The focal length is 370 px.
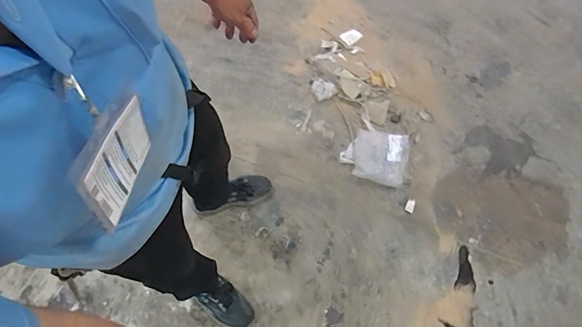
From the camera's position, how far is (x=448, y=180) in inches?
51.82

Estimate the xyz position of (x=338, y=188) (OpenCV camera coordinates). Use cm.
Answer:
(16.8, 8.8, 130.7)

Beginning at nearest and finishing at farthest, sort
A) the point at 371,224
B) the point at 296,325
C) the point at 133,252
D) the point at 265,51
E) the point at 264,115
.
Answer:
the point at 133,252
the point at 296,325
the point at 371,224
the point at 264,115
the point at 265,51

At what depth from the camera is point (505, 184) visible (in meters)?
1.304

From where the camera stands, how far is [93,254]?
471mm

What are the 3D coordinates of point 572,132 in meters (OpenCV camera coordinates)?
(1.079, -0.119, 1.397)

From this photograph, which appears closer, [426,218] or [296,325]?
[296,325]

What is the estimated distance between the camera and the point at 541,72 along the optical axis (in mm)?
1486

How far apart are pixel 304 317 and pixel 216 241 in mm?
378

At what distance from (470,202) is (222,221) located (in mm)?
861

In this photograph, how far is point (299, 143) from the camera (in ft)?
4.547

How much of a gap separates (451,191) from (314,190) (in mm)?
485

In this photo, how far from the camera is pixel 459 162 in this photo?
4.424 ft

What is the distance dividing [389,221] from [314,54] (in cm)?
75.8

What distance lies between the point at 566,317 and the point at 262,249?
3.174 ft

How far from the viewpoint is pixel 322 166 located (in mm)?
1340

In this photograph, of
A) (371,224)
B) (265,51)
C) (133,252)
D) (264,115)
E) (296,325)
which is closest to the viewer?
(133,252)

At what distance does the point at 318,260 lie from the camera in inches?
47.50

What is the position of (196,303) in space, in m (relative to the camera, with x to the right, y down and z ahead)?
(-0.300, 0.443, 1.170)

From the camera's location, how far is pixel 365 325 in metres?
1.119

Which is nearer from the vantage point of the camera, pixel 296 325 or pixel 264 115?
pixel 296 325

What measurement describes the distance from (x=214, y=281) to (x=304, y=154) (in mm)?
543
